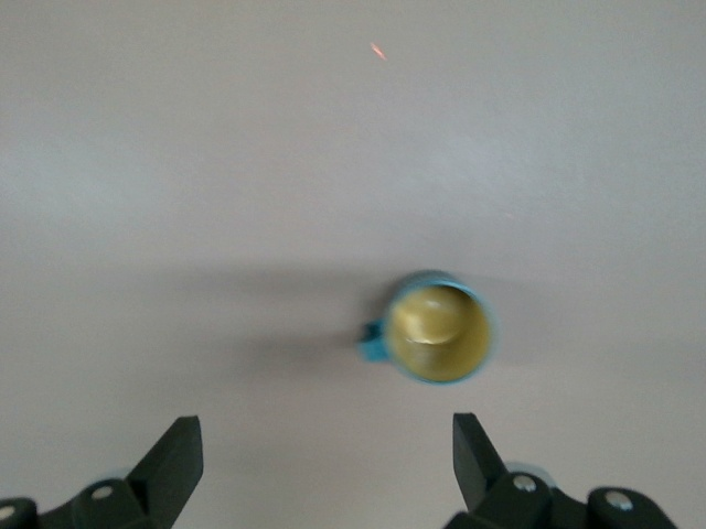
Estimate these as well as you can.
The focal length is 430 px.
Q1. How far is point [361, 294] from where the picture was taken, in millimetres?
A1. Depth: 417mm.

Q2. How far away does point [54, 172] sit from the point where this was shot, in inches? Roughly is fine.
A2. Its depth is about 17in.

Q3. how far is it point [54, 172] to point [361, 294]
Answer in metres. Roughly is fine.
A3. Roughly 0.34m.

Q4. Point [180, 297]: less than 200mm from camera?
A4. no

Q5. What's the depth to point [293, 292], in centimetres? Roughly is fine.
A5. Point [293, 292] sits about 42cm away.

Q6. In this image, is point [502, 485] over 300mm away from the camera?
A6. no

